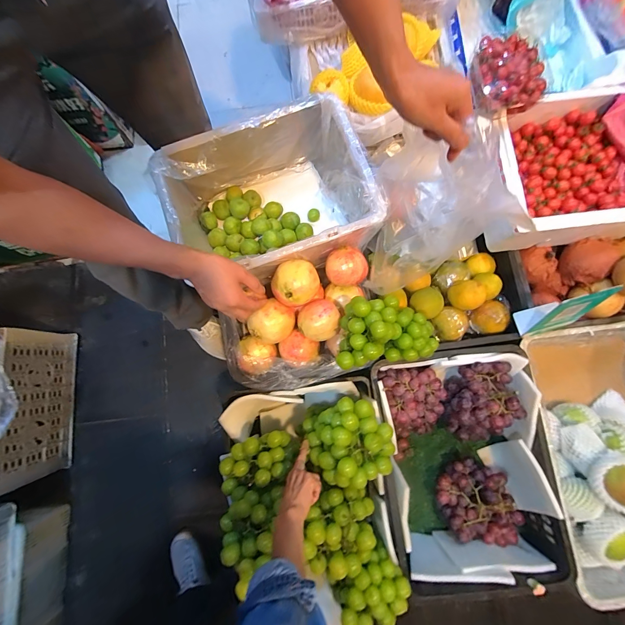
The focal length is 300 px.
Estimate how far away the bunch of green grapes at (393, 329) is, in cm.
57.6
